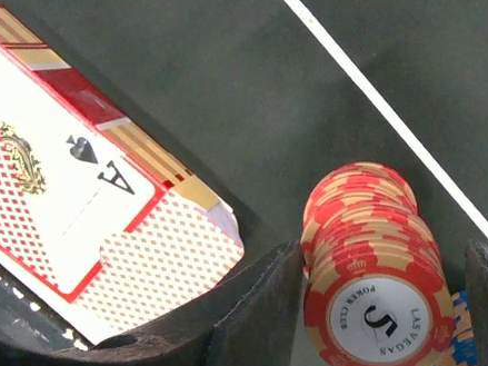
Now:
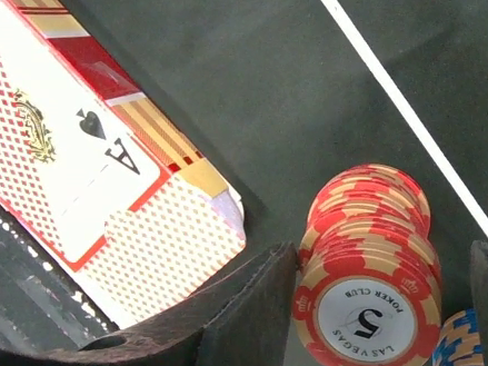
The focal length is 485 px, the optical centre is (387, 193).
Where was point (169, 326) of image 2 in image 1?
on the gripper
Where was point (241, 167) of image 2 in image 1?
[231, 179]
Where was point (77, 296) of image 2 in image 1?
[68, 334]
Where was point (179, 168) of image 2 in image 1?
[173, 184]
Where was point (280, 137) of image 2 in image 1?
[267, 147]
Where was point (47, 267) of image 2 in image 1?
[34, 307]
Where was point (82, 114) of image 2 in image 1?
[72, 140]
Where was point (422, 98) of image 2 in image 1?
[399, 95]
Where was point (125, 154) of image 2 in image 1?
[118, 175]
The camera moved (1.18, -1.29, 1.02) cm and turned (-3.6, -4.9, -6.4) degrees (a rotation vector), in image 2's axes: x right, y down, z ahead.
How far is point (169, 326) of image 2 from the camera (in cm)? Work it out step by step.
Match in image 1: it moves with the camera, so can't triangulate
Depth by eye ≈ 8.2 cm
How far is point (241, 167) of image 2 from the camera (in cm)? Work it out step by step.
Match in image 1: (231, 179)
Lens distortion: small
Corrected for the turn = (231, 179) rotated by (3.6, 4.9, 6.4) degrees = (279, 134)
Disparity in x = 279 − 241 = 38 px
Pixels from centre = 279 − 387 = -108 px
Depth = (focal length × move right − pixels from centre × move ahead) ÷ disparity = (485 × 1.18 − (-108) × 1.02) ÷ 38 = (572.3 − (-110.16)) ÷ 38 = 682.46 ÷ 38 = 18.0 cm
